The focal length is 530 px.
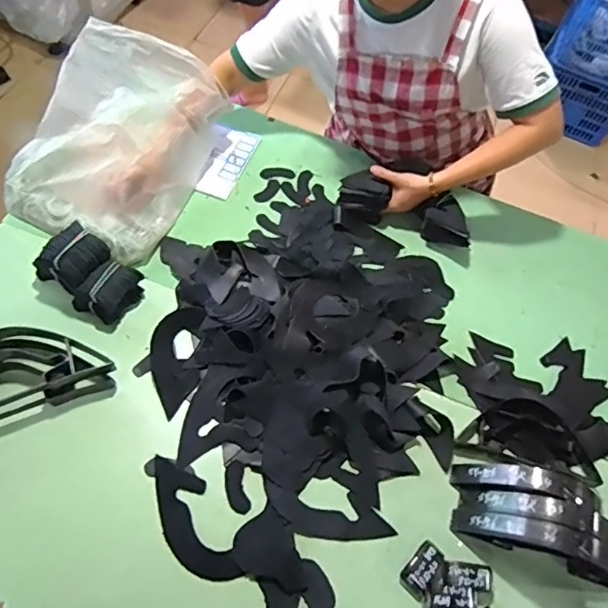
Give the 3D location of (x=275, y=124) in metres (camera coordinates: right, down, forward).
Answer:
(-0.068, -0.421, 1.236)

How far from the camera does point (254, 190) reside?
3.602 ft

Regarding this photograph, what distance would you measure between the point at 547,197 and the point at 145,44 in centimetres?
188.9

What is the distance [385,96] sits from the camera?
39.61 inches

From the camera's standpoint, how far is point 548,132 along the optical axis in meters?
0.941

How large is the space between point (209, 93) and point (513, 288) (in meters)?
0.710

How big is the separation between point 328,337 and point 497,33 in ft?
1.919

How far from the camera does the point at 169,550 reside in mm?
727

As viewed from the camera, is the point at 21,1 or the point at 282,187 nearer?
the point at 282,187

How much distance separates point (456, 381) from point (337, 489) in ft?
0.974

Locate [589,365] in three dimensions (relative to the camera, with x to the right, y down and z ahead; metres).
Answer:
(0.539, 0.115, 0.995)

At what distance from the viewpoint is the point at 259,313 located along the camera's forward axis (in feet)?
2.853

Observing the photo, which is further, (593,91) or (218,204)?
(593,91)

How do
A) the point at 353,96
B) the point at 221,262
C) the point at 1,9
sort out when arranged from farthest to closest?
the point at 1,9 > the point at 353,96 > the point at 221,262

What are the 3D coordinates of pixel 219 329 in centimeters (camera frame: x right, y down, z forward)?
(-13.6, 4.0, 84.6)

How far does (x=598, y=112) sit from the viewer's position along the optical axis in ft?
7.690

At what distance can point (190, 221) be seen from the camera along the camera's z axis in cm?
102.4

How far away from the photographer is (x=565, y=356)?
0.999m

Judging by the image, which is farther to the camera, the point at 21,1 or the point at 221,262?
the point at 21,1

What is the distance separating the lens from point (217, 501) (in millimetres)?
760

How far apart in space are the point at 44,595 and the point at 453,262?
0.886 meters

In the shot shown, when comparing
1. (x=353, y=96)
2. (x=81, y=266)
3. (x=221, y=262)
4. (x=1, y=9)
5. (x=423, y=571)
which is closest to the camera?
(x=423, y=571)

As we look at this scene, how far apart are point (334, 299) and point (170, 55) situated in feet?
1.956
